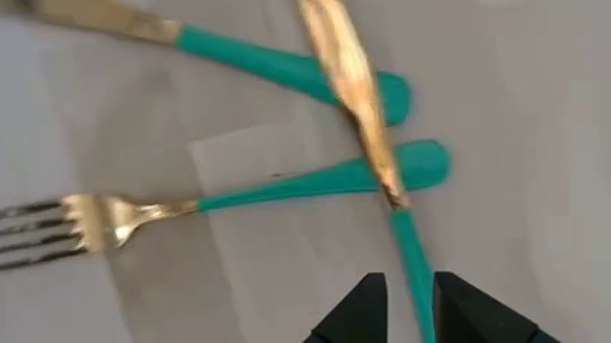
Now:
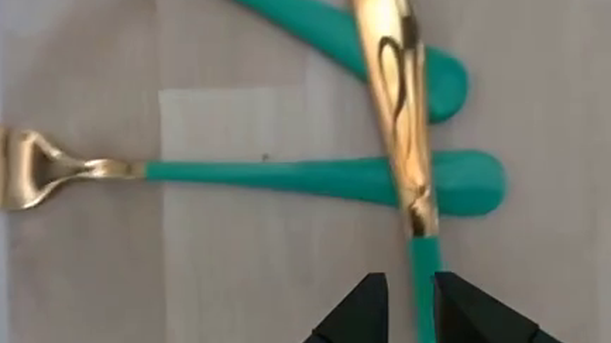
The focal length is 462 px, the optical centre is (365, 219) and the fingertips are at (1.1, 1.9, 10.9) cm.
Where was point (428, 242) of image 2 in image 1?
[403, 214]
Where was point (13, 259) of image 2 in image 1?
[119, 286]
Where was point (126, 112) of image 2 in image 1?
[168, 163]
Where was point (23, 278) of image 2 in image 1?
[131, 299]
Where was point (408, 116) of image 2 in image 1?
[372, 125]
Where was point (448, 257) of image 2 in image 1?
[419, 220]
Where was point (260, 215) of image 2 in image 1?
[281, 220]
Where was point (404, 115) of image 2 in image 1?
[369, 124]
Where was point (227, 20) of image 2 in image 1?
[226, 80]
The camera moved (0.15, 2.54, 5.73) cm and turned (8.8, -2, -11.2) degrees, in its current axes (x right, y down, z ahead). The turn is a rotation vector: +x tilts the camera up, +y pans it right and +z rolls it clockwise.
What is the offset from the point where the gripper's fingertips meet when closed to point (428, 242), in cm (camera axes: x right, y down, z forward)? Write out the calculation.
Same point in image 1: (403, 214)
Lens distortion: small
Without the rotation = (403, 214) rotated by (-8.8, 2, 11.2) degrees = (413, 294)
Parallax in y = 294 - 242 = 52 px
Pixels from centre = 294 - 219 = 75 px
Depth = (focal length * move down - pixels from centre * move ahead) / parallax = (462 * 2.54 - 75 * 5.73) / 52 = (1173.48 - 429.75) / 52 = 743.73 / 52 = 14.3 cm
Right of the camera = (x - centre x) * depth / focal length = (428 - 365) * 14.3 / 462 = 2.0 cm
Down from the camera = (y - centre y) * depth / focal length = (242 - 219) * 14.3 / 462 = 0.7 cm
From the fingertips = (right, down, depth) - fingertips = (2.0, 0.7, 14.3) - (1.1, 1.9, 10.9) = (0.9, -1.2, 3.4) cm
Is that point where the fingertips would close? no
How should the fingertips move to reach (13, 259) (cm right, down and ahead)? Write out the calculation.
Same point in image 1: (119, 286)
Lens distortion: small
Without the rotation = (119, 286) rotated by (-8.8, 2, 11.2) degrees = (118, 309)
Parallax in x = 118 - 13 = 105 px
Pixels from centre = 118 - 365 = -247 px
Depth = (focal length * move right - pixels from centre * move ahead) / parallax = (462 * 0.15 - (-247) * 5.73) / 105 = (69.3 - (-1415.31)) / 105 = 1484.61 / 105 = 14.1 cm
Right of the camera: about -10.9 cm
Down from the camera: about 1.2 cm
From the fingertips = (right, down, depth) - fingertips = (-10.9, 1.2, 14.1) - (1.1, 1.9, 10.9) = (-12.0, -0.7, 3.2) cm
Is that point where the fingertips would close? no
